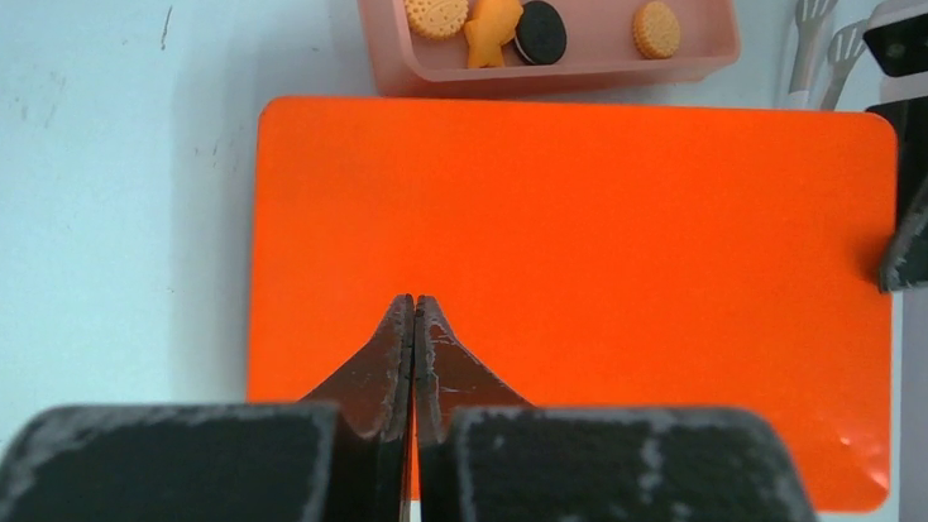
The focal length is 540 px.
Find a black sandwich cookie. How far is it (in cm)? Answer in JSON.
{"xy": [539, 30], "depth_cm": 38.5}
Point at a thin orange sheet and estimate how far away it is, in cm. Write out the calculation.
Pixel: (640, 245)
Opposite edges: (250, 292), (890, 313)
Span in the image = sqrt((890 - 250)^2 + (313 - 292)^2) = 640 px
Actual span ≈ 31.5 cm
Depth = focal length * actual span / span in the image = 540 * 31.5 / 640 = 26.6 cm
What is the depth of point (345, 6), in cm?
34.9
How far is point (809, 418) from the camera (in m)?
0.268
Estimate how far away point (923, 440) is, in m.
0.671
